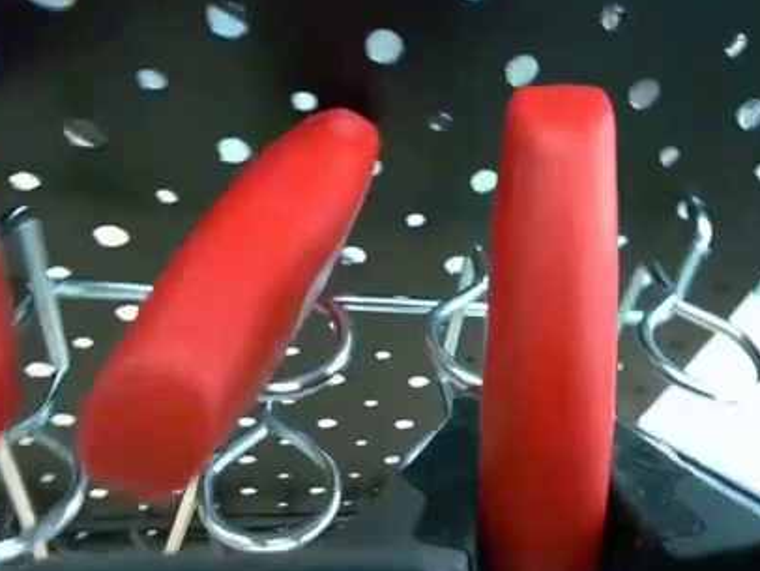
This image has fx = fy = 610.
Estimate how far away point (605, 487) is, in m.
0.071
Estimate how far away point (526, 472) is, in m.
0.067
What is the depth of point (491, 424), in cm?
6.8
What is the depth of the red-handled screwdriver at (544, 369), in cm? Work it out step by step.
Real size ~ 1.4 cm
Edge pixels: (486, 368), (617, 372)
Apparent size = sqrt((617 - 486)**2 + (372 - 368)**2) = 131 px
Distance from the camera = focal length * real size / apparent size = 610 * 1.4 / 131 = 6.5 cm
